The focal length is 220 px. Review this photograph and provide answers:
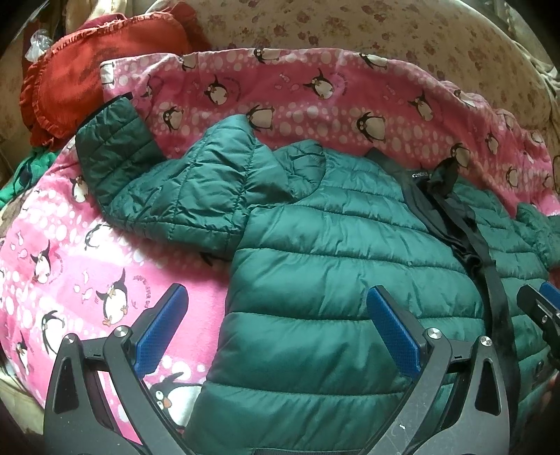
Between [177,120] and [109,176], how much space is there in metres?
0.16

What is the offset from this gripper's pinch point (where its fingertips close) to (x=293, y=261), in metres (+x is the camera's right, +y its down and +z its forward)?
(0.011, -0.013, 0.014)

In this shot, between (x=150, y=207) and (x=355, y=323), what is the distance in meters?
0.20

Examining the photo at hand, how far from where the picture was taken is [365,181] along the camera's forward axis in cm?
24.0

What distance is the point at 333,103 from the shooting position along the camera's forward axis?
0.30m

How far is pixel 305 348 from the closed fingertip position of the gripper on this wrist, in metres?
0.04

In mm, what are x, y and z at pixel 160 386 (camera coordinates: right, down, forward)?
(-81, 109, 104)

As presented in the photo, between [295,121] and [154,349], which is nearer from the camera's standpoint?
[154,349]

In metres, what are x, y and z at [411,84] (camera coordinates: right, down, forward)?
(0.230, -0.251, 0.254)

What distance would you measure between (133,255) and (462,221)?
376 millimetres

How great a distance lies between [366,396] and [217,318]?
0.378 ft

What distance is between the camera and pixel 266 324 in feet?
0.39

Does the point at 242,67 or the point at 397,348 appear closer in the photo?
the point at 397,348

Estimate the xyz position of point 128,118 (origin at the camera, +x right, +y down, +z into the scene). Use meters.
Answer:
(-0.237, -0.178, 0.250)

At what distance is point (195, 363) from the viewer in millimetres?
121

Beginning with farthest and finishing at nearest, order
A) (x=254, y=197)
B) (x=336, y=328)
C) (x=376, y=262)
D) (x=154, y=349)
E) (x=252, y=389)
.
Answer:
(x=254, y=197), (x=376, y=262), (x=336, y=328), (x=252, y=389), (x=154, y=349)

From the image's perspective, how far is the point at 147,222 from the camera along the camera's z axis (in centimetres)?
17.6

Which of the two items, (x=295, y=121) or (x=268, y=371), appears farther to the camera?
(x=295, y=121)

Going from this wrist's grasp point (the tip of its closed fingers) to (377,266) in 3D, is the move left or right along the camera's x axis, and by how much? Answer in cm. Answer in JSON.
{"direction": "right", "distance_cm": 7.3}

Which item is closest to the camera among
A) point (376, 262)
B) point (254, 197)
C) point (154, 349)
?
point (154, 349)

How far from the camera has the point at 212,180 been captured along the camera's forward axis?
174mm

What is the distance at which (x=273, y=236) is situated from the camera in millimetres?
155

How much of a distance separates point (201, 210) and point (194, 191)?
0.061 feet

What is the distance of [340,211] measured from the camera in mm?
191

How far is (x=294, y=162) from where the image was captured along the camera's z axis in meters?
0.26

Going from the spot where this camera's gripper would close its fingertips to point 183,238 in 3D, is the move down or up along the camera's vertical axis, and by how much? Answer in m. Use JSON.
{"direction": "up", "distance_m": 0.028}
